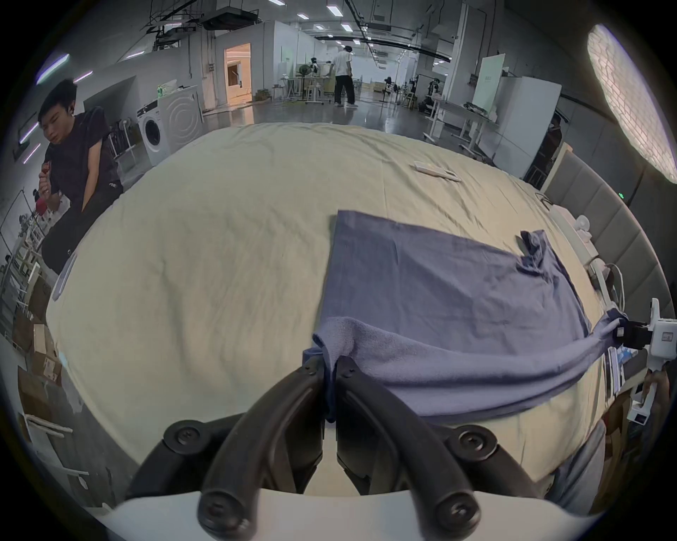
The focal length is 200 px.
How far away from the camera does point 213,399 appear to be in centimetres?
15.1

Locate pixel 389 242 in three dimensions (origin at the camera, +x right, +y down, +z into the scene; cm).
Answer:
(7.8, -4.5, 30.0)

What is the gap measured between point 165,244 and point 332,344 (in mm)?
355

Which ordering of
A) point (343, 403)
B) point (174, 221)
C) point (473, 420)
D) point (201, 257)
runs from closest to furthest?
point (343, 403)
point (473, 420)
point (201, 257)
point (174, 221)

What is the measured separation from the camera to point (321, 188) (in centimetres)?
38.5

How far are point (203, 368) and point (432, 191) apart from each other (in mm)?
546

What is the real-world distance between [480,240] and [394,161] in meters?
0.34

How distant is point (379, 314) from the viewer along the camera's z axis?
0.752 ft

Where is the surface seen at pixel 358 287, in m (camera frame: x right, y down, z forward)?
(0.025, 0.020, 0.249)

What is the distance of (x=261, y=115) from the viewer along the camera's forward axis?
312.0 cm

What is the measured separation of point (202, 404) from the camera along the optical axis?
0.15 m

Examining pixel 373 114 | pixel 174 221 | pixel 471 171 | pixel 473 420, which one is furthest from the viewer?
pixel 373 114

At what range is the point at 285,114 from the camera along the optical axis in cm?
308.1

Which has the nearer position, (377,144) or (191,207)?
(191,207)

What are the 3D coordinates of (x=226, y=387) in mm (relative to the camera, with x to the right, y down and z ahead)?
(-115, 119, 162)

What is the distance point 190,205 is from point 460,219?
0.58 meters

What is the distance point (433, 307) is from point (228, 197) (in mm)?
416

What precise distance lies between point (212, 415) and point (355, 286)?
0.22m

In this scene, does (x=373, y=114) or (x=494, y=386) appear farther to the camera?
(x=373, y=114)

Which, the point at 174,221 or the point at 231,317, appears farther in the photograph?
the point at 174,221

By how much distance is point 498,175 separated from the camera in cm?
66.8

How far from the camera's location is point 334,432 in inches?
5.89

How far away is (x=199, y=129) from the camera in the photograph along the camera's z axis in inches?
63.84
